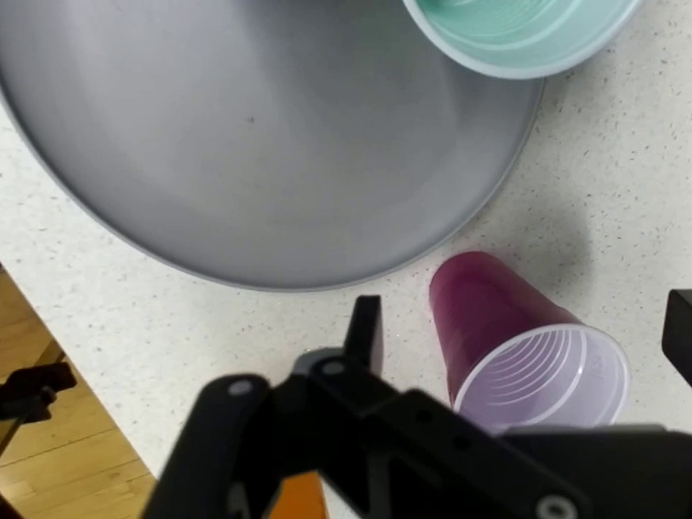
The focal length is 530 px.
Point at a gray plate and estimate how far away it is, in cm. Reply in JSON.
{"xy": [282, 194], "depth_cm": 29.5}
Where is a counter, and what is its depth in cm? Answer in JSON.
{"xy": [687, 179], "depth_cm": 36.2}
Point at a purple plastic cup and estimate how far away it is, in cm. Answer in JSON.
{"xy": [517, 339], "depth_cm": 23.1}
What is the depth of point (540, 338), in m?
0.325
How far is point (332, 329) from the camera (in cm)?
34.5
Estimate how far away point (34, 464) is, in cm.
133.8
